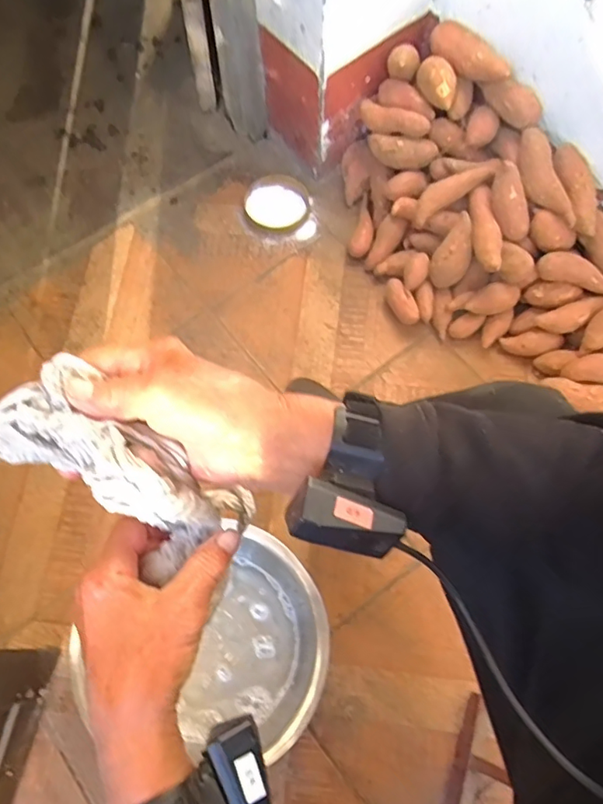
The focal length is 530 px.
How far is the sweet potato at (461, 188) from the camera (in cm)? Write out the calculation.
Endpoints: (412, 221), (498, 160)
True span: about 18.7 cm
Apparent span = sqrt((498 - 412)^2 + (221 - 160)^2) = 105 px
Depth = focal length * true span / apparent span = 530 * 18.7 / 105 = 94.4 cm
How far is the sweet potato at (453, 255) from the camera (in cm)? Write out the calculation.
Endpoints: (471, 223), (431, 282)
True span: about 12.8 cm
Apparent span = sqrt((471 - 431)^2 + (282 - 223)^2) = 71 px
Depth = focal length * true span / apparent span = 530 * 12.8 / 71 = 95.5 cm
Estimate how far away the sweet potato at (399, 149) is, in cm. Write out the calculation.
Endpoints: (368, 147), (438, 154)
True span: about 12.8 cm
Apparent span = sqrt((438 - 368)^2 + (154 - 147)^2) = 70 px
Depth = focal length * true span / apparent span = 530 * 12.8 / 70 = 96.9 cm
